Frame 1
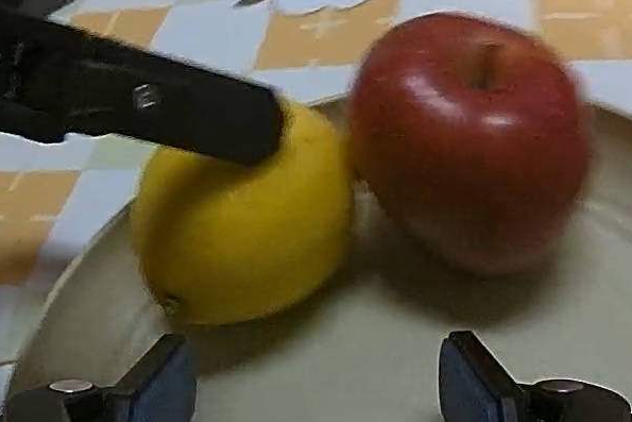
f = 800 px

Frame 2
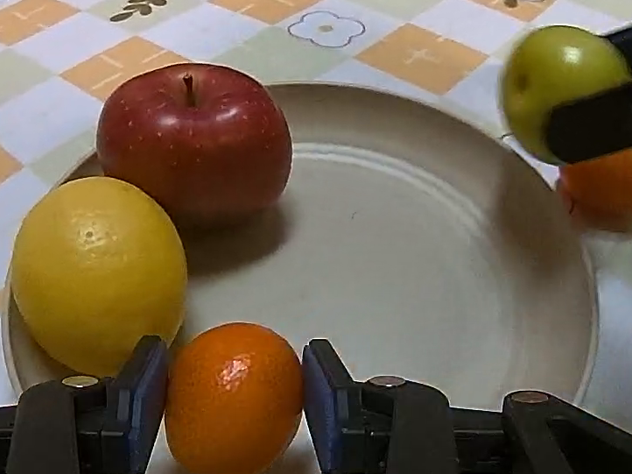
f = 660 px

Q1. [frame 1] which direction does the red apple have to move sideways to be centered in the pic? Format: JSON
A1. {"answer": "left"}

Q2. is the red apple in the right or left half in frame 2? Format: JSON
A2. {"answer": "left"}

